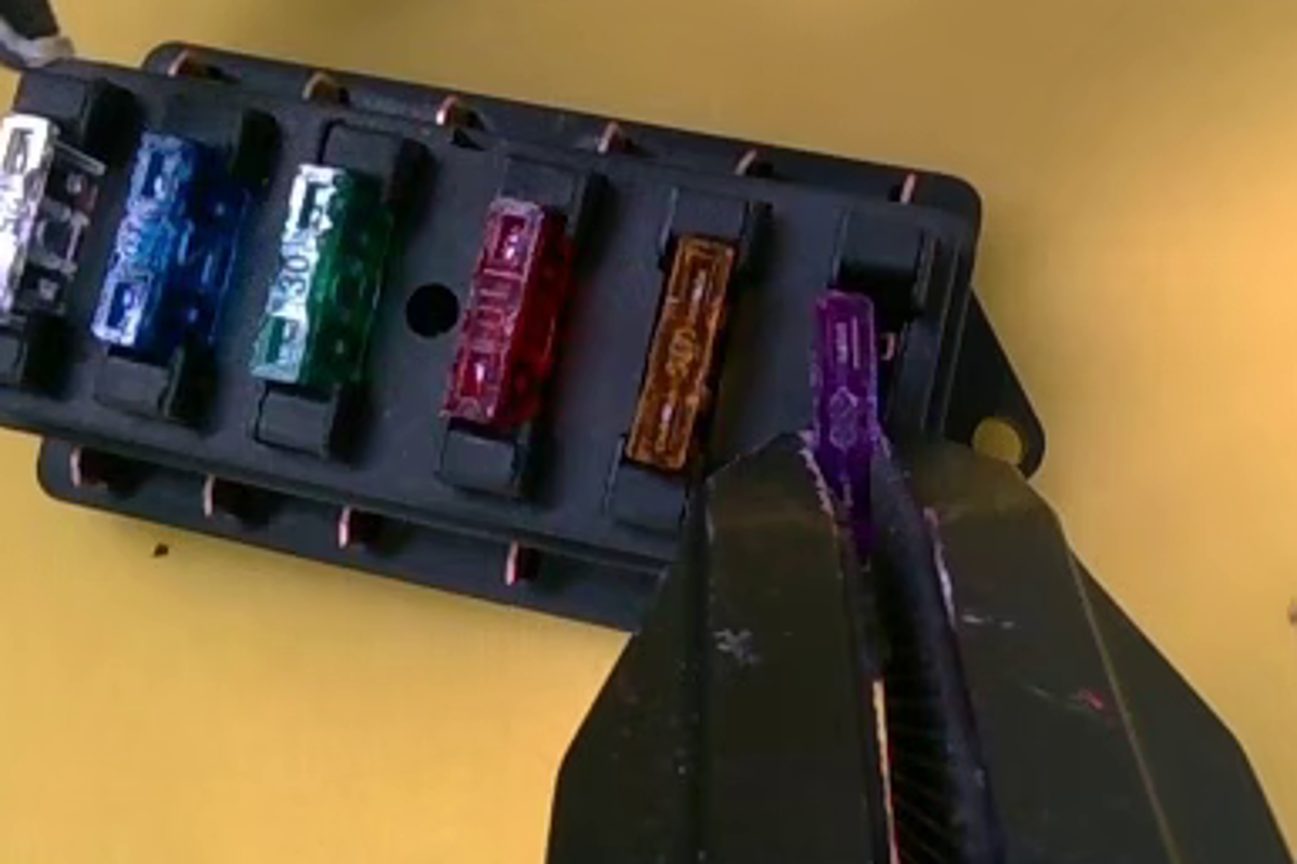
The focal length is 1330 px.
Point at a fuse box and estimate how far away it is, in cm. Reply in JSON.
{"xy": [438, 337], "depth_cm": 12.2}
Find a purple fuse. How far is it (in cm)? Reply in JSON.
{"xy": [848, 415], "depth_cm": 10.5}
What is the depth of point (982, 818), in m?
0.06
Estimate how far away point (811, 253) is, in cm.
11.8
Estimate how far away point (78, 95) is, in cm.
12.1
